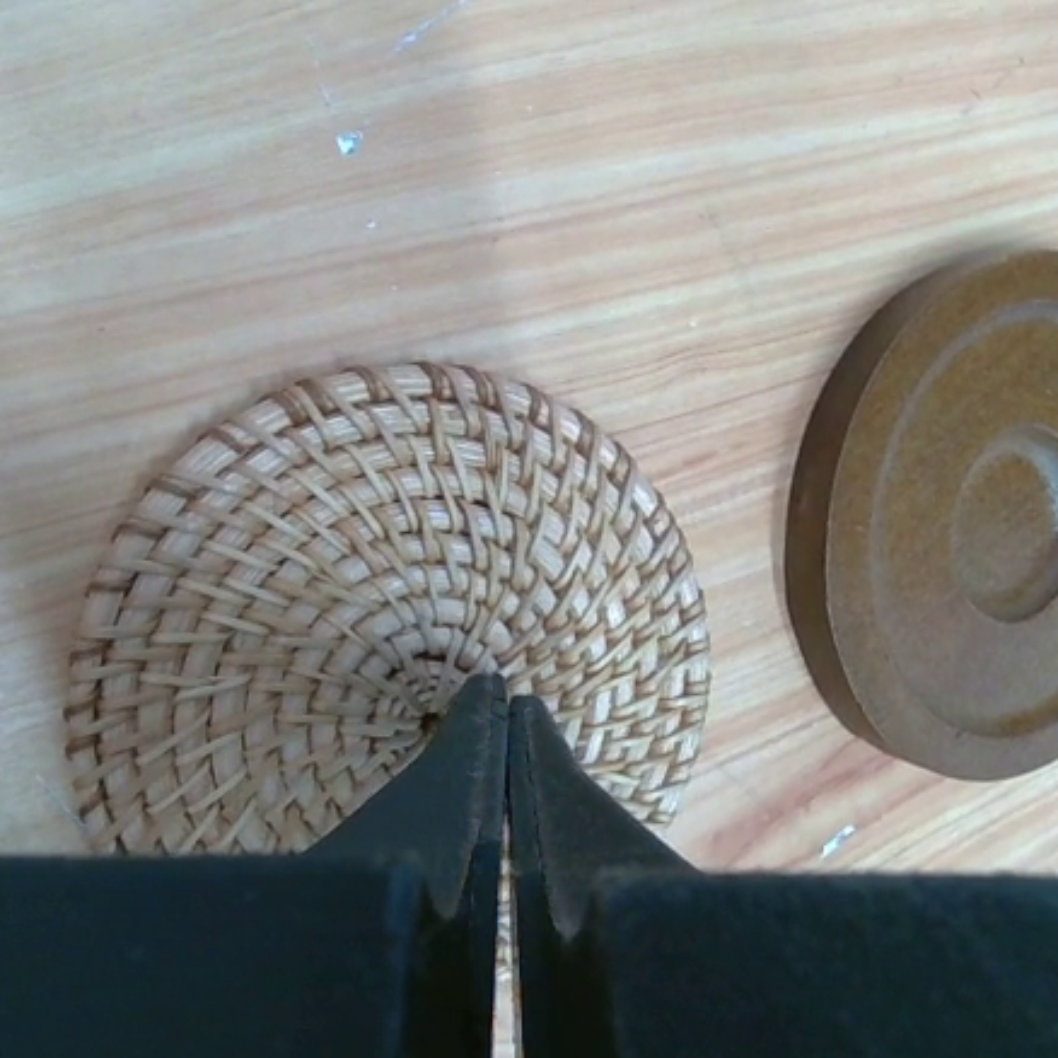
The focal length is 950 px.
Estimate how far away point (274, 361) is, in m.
0.138
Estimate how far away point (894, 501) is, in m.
0.180
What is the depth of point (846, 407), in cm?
17.4
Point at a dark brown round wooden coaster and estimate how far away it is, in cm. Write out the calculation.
Pixel: (996, 484)
Opposite edges: (928, 766), (1056, 255)
Size in pixels = sqrt((1056 - 928)^2 + (766 - 255)^2) = 527 px
Actual size: about 10.6 cm
Depth = focal length * actual size / size in pixels = 950 * 10.6 / 527 = 19.1 cm
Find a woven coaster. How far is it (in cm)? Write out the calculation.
Pixel: (380, 537)
Opposite edges: (81, 629), (695, 582)
Size in pixels = sqrt((695 - 81)^2 + (629 - 582)^2) = 616 px
Actual size: about 10.0 cm
Depth = focal length * actual size / size in pixels = 950 * 10.0 / 616 = 15.4 cm
